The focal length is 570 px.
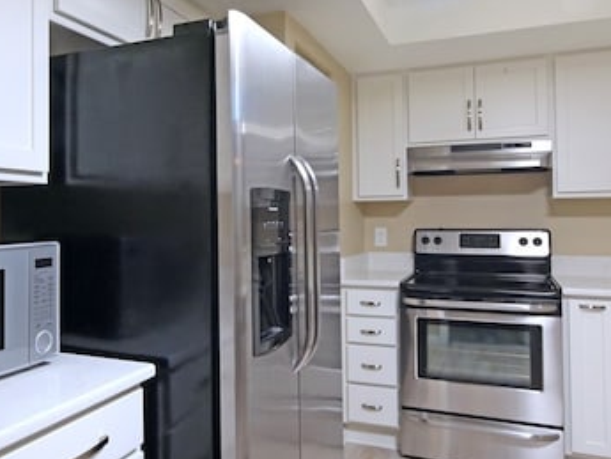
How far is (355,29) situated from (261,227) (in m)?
1.69

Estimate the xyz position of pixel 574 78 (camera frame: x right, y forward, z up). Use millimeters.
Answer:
(1421, 3251, 790)

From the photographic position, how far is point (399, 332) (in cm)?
303

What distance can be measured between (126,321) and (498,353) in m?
2.05

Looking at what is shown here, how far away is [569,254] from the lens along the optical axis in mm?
3472

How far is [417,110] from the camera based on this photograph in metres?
3.51

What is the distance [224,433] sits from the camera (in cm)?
131

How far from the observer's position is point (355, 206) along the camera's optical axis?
12.2ft

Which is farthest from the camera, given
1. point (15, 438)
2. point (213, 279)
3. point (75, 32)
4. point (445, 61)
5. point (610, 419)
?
point (445, 61)

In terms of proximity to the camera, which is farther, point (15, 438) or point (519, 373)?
point (519, 373)

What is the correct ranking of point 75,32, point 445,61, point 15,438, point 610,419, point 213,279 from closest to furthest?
point 15,438 → point 213,279 → point 75,32 → point 610,419 → point 445,61

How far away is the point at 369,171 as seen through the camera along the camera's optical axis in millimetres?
3605

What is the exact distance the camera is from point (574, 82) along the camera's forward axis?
3.25 m

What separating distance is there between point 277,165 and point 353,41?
1.67 meters

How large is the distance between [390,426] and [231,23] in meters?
2.36

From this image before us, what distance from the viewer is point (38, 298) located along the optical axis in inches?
51.8

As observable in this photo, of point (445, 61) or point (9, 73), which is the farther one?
point (445, 61)

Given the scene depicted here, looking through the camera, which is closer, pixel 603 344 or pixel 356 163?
pixel 603 344

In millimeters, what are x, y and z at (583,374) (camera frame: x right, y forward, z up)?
(1313, 2785, -698)

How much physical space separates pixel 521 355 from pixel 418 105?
1549 millimetres

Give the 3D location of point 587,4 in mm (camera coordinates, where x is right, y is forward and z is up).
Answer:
(1271, 2812, 1014)

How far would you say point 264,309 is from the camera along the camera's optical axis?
1457 millimetres

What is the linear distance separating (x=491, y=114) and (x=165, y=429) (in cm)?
269
